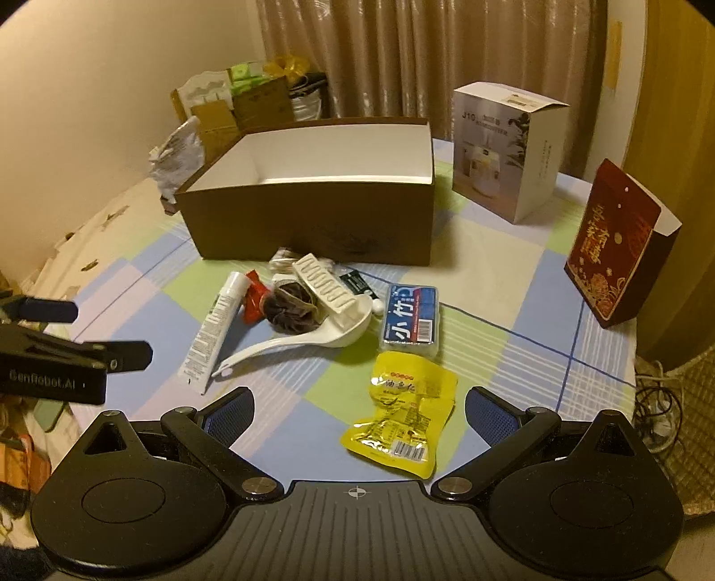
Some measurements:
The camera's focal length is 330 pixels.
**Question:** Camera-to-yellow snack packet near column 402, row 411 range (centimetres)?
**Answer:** The distance from the camera to the yellow snack packet near column 402, row 411 is 27.3 cm.

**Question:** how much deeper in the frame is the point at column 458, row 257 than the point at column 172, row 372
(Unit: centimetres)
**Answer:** The additional distance from the camera to the point at column 458, row 257, beyond the point at column 172, row 372, is 8.3 cm.

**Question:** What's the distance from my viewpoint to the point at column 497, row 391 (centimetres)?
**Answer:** The distance from the camera to the point at column 497, row 391 is 29.6 cm.

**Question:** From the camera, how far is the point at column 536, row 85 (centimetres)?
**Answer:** The photo places the point at column 536, row 85 at a depth of 104.1 cm.

